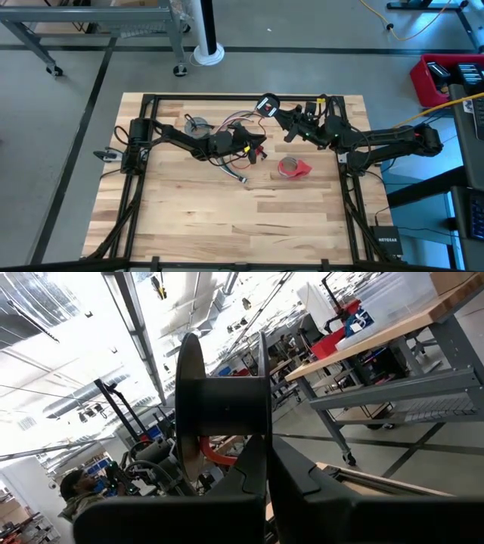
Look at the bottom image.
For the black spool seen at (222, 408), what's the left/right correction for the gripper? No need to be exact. Left 2 cm.
